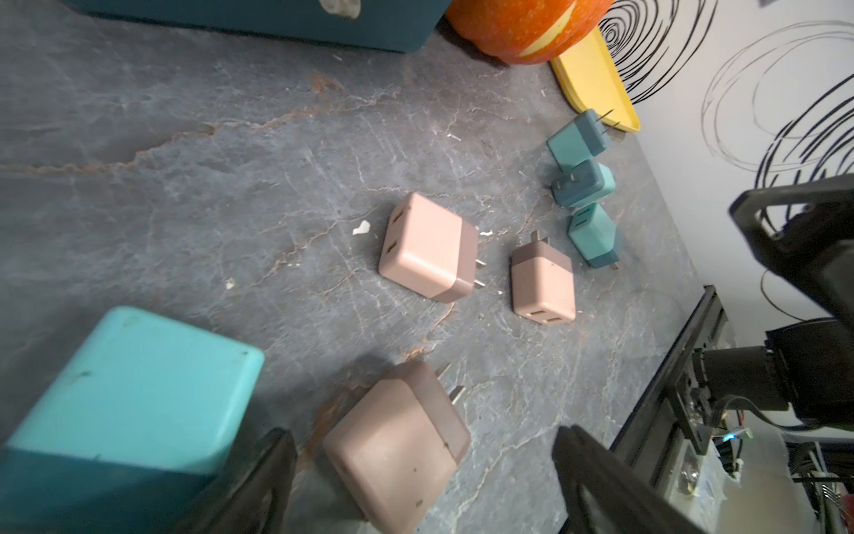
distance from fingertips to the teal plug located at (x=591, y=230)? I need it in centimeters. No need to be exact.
25 centimeters
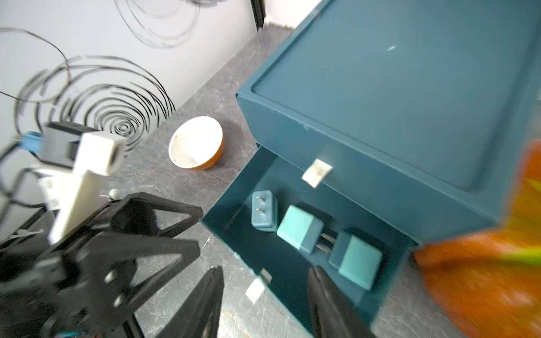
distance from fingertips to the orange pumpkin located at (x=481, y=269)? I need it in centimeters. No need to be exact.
21 centimeters
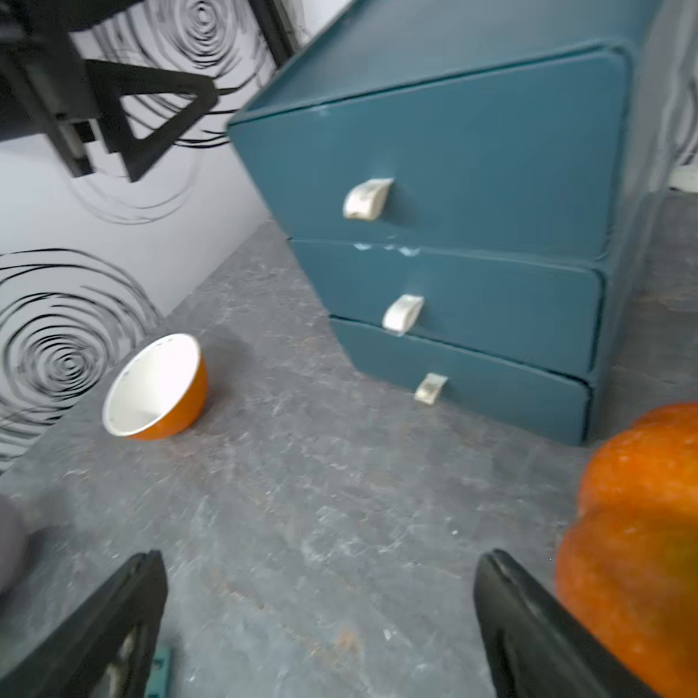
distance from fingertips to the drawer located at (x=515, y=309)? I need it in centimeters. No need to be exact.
16 centimeters
